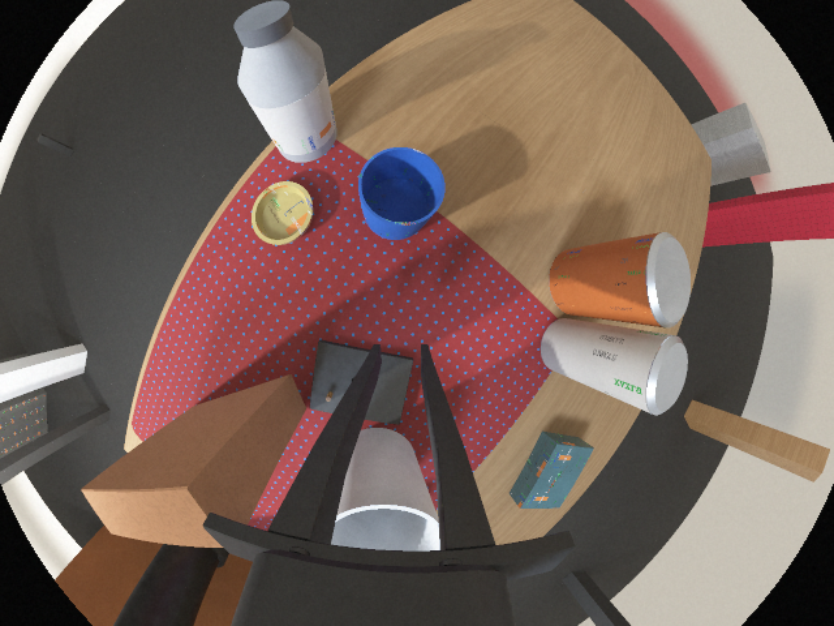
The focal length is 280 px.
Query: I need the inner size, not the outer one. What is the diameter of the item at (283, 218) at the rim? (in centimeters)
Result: 5 centimetres.
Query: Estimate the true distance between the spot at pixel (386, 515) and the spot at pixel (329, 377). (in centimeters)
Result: 13 centimetres.
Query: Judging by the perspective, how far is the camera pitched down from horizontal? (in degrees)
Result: 80°.
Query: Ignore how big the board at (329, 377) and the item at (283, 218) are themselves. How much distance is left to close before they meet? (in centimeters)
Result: 8 centimetres.
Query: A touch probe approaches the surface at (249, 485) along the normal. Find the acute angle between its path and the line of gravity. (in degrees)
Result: 90°.
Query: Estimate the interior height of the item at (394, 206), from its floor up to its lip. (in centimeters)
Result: 5 centimetres.
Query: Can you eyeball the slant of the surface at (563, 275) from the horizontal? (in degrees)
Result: 90°.
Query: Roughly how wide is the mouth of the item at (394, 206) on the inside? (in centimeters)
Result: 5 centimetres.
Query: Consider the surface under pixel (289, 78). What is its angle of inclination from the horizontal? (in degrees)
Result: 62°.
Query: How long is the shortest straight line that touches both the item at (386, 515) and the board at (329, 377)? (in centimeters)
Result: 1 centimetre.
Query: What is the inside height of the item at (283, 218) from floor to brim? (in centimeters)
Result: 1 centimetre.
